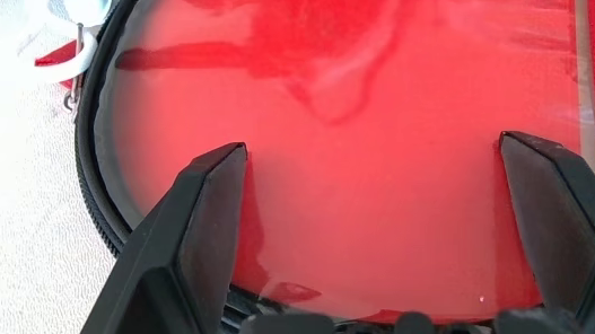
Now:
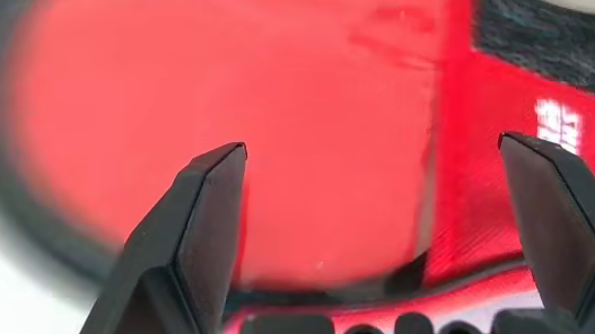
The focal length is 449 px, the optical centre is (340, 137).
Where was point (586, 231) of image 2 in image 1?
on the gripper
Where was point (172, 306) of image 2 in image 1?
on the gripper
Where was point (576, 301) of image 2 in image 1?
on the gripper
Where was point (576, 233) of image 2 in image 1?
on the gripper
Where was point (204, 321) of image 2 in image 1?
on the gripper
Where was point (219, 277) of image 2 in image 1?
on the gripper
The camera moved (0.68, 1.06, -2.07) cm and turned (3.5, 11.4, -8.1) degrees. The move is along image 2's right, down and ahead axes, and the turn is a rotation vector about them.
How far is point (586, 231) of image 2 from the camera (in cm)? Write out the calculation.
Same point in image 1: it moves with the camera, so can't triangulate
Depth by eye ~ 7.8 cm
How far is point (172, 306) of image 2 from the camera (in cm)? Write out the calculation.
Same point in image 1: it moves with the camera, so can't triangulate
Depth by eye ~ 7.8 cm
